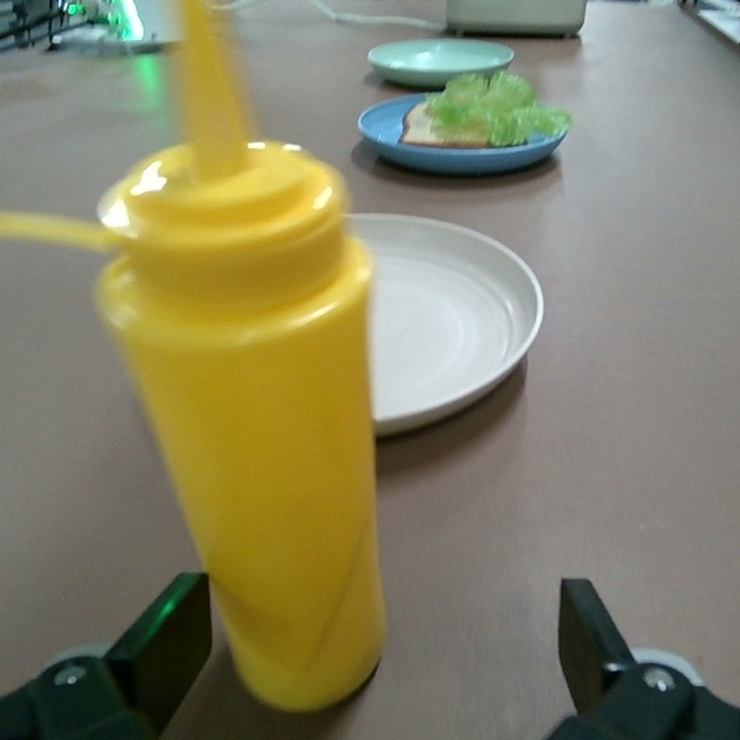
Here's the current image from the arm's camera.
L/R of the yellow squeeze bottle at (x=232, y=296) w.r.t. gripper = Left.
